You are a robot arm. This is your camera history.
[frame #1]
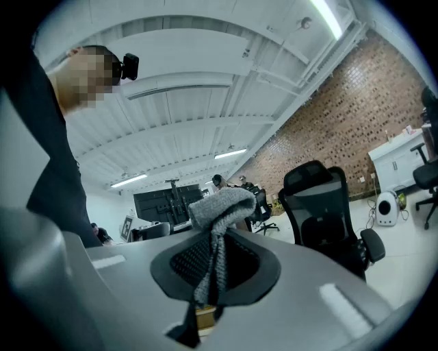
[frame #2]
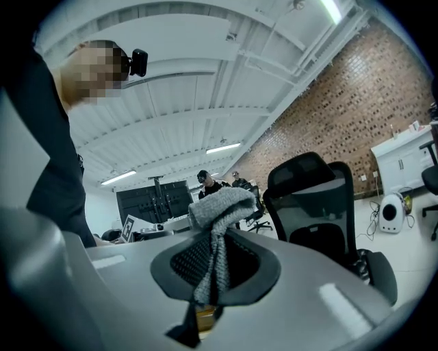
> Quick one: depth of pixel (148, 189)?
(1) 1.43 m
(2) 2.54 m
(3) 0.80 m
(1) 1.43 m
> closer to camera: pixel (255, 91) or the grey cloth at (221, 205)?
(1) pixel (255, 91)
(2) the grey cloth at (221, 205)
(2) the grey cloth at (221, 205)
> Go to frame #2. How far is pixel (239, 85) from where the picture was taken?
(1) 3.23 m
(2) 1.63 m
(2) 1.63 m
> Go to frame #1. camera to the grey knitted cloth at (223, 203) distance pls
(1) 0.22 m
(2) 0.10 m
(2) 0.10 m
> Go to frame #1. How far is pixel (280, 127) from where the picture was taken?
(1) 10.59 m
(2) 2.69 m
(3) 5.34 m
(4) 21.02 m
(2) 2.69 m
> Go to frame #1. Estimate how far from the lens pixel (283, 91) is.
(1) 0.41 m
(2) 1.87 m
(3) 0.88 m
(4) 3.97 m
(2) 1.87 m
